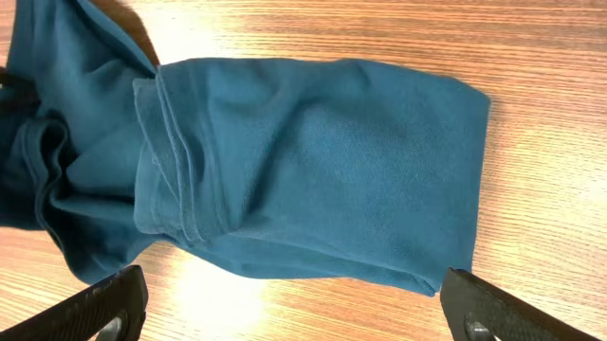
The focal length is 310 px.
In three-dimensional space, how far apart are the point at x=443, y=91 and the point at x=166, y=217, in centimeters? approx. 20.7 centimeters
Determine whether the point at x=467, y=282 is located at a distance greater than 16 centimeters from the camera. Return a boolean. false
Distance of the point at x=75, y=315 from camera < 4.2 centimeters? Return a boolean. false
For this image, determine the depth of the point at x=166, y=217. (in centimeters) approx. 21.4 centimeters
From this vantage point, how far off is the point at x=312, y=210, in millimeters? approx. 202 millimeters
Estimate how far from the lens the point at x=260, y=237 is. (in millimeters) approx. 216 millimeters
